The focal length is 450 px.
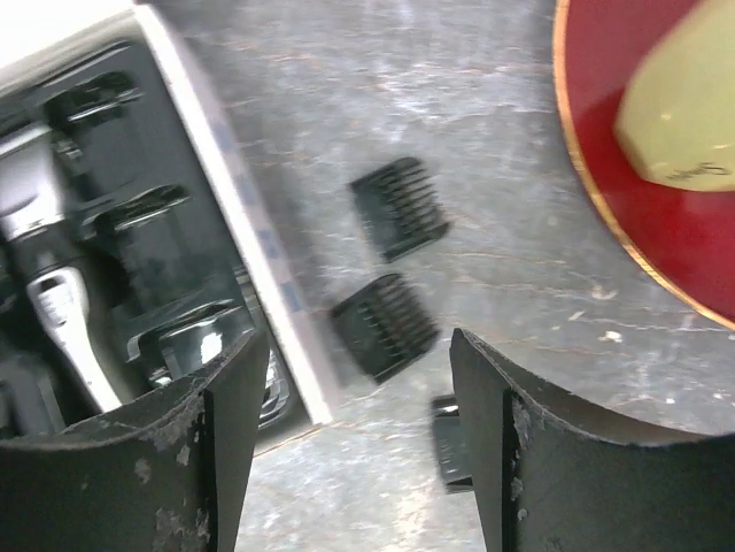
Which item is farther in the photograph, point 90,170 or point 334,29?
point 334,29

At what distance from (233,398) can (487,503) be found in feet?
0.214

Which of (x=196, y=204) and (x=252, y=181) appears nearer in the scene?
(x=196, y=204)

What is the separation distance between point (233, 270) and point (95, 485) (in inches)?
6.20

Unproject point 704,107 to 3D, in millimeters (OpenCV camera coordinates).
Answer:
(123, -62, 162)

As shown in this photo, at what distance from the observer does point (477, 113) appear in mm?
251

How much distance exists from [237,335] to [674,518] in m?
0.191

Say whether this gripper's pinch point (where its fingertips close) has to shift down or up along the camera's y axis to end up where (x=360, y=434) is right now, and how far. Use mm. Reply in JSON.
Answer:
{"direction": "down", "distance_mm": 68}

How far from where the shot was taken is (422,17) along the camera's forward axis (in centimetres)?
25.3

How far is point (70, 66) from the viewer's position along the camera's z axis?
0.212 m

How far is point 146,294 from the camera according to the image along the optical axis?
220 mm

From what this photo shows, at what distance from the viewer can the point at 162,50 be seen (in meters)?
0.200

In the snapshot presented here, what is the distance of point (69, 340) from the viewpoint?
21.4 cm

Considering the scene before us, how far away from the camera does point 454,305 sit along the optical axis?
251mm

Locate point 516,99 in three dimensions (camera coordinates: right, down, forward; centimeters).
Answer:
(8.4, -9.9, 24.9)

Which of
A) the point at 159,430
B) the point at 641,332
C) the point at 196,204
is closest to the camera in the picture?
the point at 159,430

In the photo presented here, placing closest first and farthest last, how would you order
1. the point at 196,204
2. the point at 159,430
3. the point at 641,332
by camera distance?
the point at 159,430 < the point at 196,204 < the point at 641,332

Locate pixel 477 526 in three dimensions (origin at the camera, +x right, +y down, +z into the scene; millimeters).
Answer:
(63, 140, 250)

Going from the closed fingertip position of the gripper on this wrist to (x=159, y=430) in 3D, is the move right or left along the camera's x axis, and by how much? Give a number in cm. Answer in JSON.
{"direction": "left", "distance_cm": 3.1}

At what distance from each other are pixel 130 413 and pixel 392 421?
19.0 cm

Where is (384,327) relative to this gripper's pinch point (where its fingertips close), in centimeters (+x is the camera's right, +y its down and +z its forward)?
(1.2, 0.6, 9.4)

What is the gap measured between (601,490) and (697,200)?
0.243 meters

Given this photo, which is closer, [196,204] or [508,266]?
[196,204]

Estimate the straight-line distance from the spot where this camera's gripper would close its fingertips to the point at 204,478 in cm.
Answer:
7.1

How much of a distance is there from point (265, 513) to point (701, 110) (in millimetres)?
284

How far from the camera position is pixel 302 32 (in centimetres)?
25.7

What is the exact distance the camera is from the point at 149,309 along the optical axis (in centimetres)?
21.7
